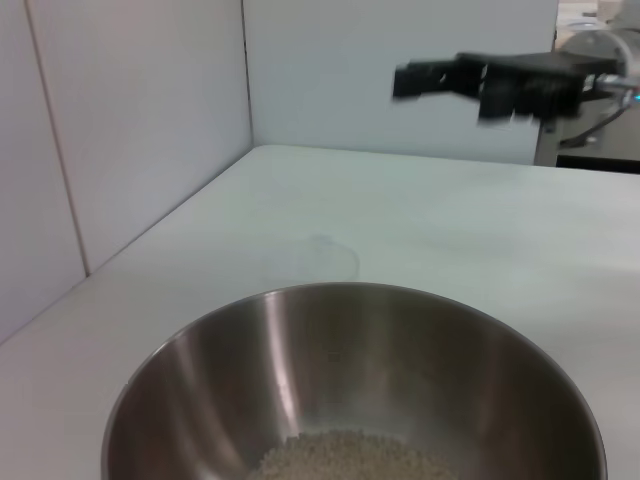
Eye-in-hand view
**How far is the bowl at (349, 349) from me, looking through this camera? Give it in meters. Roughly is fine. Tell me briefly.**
Relative to the camera, the bowl at (349, 349) sits at a depth of 0.40 meters.

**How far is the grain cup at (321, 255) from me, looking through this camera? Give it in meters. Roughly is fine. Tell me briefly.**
Relative to the camera, the grain cup at (321, 255) sits at a depth of 0.61 meters.

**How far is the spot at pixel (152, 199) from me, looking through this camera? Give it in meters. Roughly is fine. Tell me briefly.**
Relative to the camera, the spot at pixel (152, 199) sits at a depth of 0.67 meters.

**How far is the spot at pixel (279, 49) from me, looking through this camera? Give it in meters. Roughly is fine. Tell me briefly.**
Relative to the camera, the spot at pixel (279, 49) sits at a depth of 0.83 meters.

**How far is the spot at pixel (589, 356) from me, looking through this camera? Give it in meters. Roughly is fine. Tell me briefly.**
Relative to the camera, the spot at pixel (589, 356) sits at a depth of 0.46 meters.

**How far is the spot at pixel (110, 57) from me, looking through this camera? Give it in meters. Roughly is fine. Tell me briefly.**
Relative to the camera, the spot at pixel (110, 57) sits at a depth of 0.57 meters.

